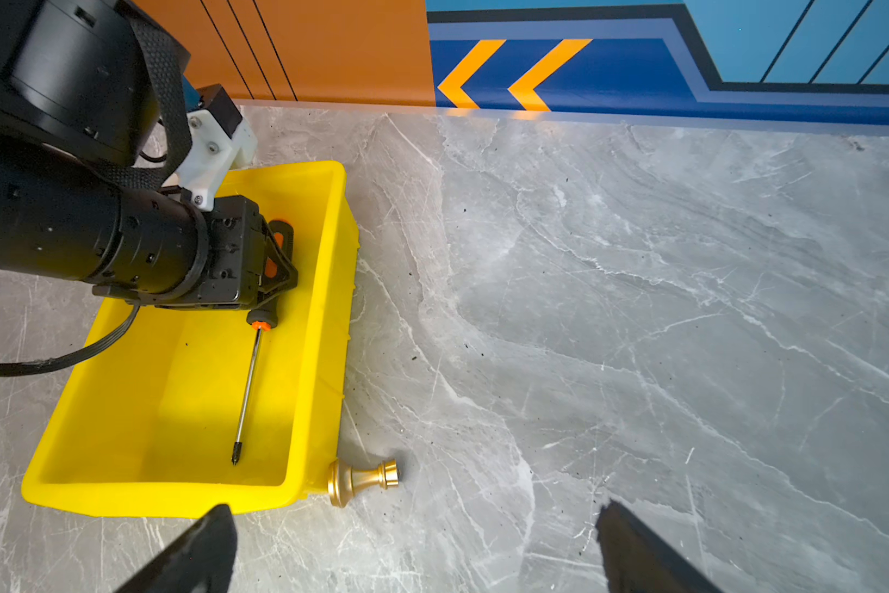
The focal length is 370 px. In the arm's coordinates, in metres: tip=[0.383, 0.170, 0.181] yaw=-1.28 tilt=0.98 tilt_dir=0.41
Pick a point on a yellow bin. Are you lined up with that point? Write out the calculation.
Yellow bin: at (132, 453)
Where the gripper would land, going straight down: (457, 523)
Gap right in the picture ≈ -0.248 m
Gap up in the picture ≈ 0.046 m
Picture right, in the arm's axes = (cos(yaw), sin(yaw)) = (cos(-1.28), sin(-1.28)) = (0.287, -0.958)
Picture up, in the arm's axes = (-sin(yaw), cos(yaw)) = (0.958, 0.287)
Move = gap right * picture right + gap up * picture up = -0.248 * (0.287, -0.958) + 0.046 * (0.958, 0.287) = (-0.027, 0.251) m
New position = tip + move = (0.383, 0.170) + (-0.027, 0.251) = (0.356, 0.421) m
Length of the move = sqrt((-0.027)^2 + 0.251^2) = 0.252 m
Lined up (within 0.02 m)? 0.252 >= 0.02, so no
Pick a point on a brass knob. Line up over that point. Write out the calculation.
Brass knob: at (347, 480)
Where the gripper would land, going straight down: (457, 523)
Gap right in the picture ≈ -0.070 m
Gap up in the picture ≈ 0.023 m
Picture right, in the arm's axes = (cos(yaw), sin(yaw)) = (cos(-1.28), sin(-1.28)) = (0.287, -0.958)
Picture up, in the arm's axes = (-sin(yaw), cos(yaw)) = (0.958, 0.287)
Move = gap right * picture right + gap up * picture up = -0.070 * (0.287, -0.958) + 0.023 * (0.958, 0.287) = (0.002, 0.074) m
New position = tip + move = (0.383, 0.170) + (0.002, 0.074) = (0.385, 0.244) m
Length of the move = sqrt(0.002^2 + 0.074^2) = 0.074 m
Lined up already (within 0.02 m)? 0.074 >= 0.02, so no
